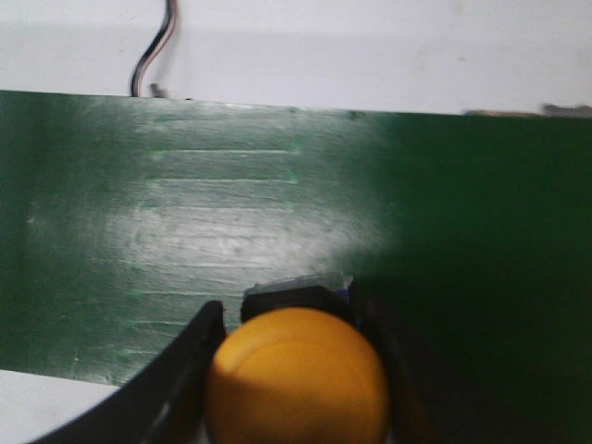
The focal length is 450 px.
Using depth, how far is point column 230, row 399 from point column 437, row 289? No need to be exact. 15 cm
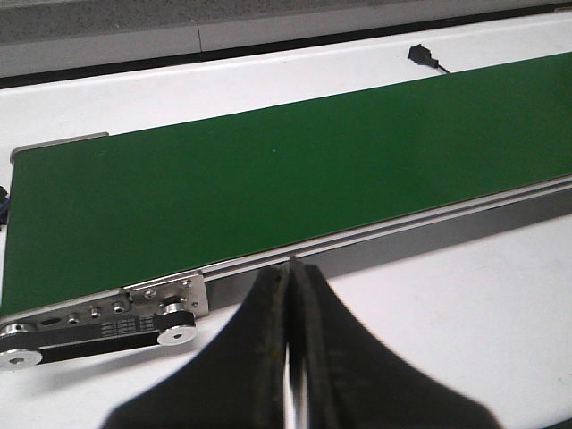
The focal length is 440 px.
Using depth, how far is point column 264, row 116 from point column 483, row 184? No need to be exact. 19 cm
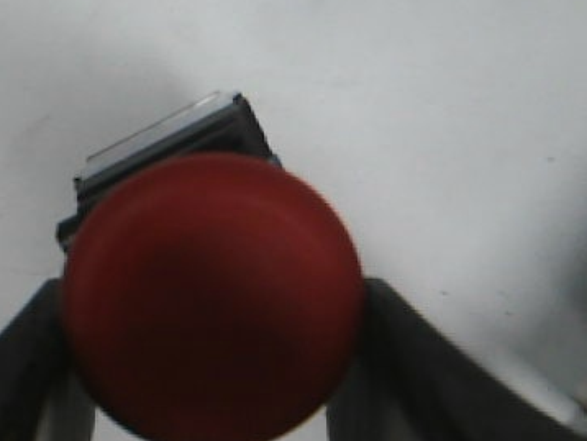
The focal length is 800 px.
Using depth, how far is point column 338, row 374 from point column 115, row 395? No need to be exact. 3 cm
